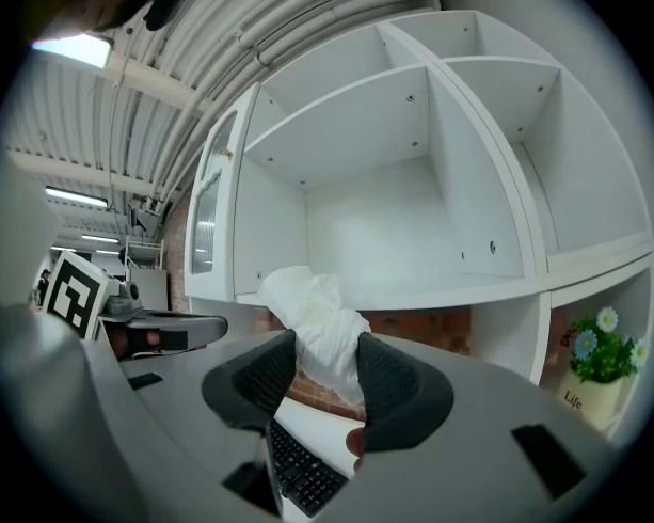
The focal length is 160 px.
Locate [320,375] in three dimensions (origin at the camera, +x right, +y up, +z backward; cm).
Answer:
(-0.5, -8.2, -10.3)

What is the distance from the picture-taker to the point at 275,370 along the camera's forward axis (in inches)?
3.27

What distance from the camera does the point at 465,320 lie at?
0.322 meters

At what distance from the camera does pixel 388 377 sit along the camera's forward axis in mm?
74

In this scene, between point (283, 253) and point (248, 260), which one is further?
point (283, 253)

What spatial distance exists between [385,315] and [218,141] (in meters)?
0.740

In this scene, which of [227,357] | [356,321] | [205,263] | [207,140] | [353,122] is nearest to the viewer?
[227,357]

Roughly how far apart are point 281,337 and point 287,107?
0.678 meters

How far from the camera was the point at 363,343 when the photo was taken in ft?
0.330

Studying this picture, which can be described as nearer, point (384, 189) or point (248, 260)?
point (248, 260)

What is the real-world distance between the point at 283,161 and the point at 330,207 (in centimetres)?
18.1

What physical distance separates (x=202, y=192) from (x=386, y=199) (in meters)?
0.520

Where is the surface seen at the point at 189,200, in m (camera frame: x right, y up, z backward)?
(-1.600, 0.698, -1.468)

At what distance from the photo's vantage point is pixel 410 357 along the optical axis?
0.227 feet

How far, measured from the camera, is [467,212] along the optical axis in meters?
0.194

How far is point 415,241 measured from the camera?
1.115 feet

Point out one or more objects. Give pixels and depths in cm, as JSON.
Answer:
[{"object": "pack", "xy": [314, 321], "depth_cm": 10.8}, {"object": "empty white shelf", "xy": [415, 242], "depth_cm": 34.0}]

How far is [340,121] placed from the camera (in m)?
0.240
